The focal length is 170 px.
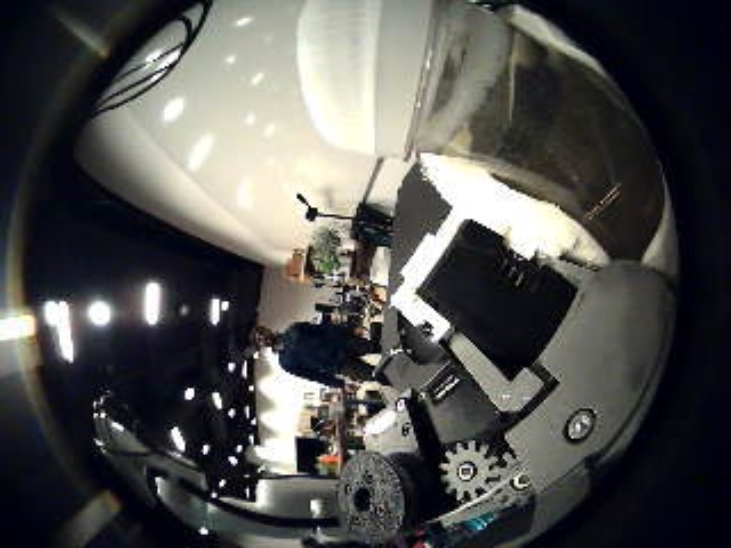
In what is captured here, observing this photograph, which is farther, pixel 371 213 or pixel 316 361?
pixel 316 361

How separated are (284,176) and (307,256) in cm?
155.9

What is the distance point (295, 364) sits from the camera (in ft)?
4.617

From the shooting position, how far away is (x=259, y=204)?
129.5 cm

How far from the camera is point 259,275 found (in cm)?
578.9

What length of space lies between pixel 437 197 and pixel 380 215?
2.401ft

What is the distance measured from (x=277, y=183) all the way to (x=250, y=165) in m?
0.217

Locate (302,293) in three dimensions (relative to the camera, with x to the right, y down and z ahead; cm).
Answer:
(-211.0, 80.6, 594.1)

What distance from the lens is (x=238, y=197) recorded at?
3.887 feet

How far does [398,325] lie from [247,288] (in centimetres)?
608.6

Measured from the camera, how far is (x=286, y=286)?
5.921 meters

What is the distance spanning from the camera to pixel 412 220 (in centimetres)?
63.8

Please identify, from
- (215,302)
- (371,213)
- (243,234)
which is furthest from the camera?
(215,302)

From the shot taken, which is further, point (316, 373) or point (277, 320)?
point (277, 320)

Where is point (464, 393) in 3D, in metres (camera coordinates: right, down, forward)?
(0.183, 0.224, 0.249)

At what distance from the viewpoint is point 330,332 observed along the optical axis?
1622 mm

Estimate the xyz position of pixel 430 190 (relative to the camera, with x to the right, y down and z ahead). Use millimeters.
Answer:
(216, -257, 520)

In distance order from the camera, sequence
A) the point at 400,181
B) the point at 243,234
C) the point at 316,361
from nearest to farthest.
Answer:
1. the point at 400,181
2. the point at 316,361
3. the point at 243,234

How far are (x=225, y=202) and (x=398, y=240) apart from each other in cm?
155.9

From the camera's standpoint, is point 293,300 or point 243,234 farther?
point 293,300

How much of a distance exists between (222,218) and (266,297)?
4.815m

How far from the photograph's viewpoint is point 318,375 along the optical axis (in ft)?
4.750

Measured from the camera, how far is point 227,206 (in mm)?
1367
